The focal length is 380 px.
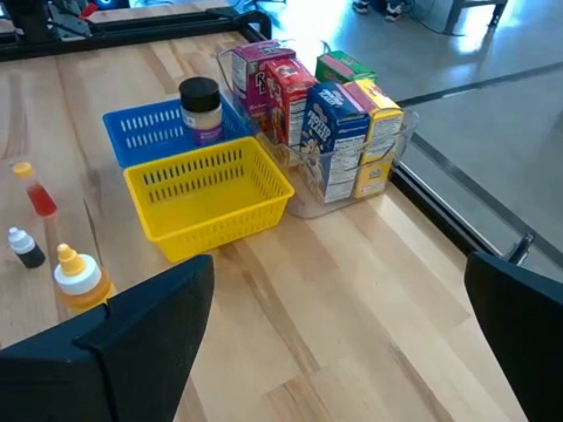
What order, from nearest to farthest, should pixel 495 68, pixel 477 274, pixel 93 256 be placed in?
pixel 477 274 < pixel 93 256 < pixel 495 68

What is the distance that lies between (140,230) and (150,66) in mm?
392

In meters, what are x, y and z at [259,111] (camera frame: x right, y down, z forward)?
(-0.027, -0.130, 0.505)

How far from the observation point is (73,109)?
0.59 meters

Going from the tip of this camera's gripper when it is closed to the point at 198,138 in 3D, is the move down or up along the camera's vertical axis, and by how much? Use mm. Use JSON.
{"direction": "up", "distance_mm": 103}

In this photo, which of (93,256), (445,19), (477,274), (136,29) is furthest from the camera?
(445,19)

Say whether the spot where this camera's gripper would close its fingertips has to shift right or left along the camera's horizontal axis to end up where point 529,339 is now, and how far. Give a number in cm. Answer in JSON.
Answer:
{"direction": "right", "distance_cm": 3.4}

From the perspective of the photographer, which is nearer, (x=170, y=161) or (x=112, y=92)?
(x=170, y=161)

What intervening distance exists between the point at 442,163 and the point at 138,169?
179.9 centimetres

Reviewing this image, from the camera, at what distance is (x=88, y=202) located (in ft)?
1.52

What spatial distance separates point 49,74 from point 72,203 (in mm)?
329

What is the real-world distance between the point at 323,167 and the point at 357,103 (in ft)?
0.26

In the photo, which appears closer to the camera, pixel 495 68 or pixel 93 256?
pixel 93 256

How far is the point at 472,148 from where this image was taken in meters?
2.02

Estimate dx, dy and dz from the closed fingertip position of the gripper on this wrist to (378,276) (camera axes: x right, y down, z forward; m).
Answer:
(0.085, 0.051, 0.294)

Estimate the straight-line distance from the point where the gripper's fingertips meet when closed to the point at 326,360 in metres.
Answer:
0.26

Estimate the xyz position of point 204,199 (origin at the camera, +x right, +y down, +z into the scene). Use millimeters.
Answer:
(-91, -13, 468)

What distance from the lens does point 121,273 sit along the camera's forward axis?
39.8 cm

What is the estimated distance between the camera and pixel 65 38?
2.341 ft

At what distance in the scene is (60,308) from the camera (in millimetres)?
369

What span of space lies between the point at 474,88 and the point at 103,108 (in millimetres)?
2562

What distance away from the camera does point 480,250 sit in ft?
1.35

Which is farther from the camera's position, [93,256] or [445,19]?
[445,19]

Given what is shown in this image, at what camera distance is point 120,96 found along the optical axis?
0.62 m

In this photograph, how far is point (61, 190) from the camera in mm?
475

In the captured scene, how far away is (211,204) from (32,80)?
42.3 cm

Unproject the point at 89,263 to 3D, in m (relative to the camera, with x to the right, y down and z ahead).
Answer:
(-0.139, 0.038, 0.288)
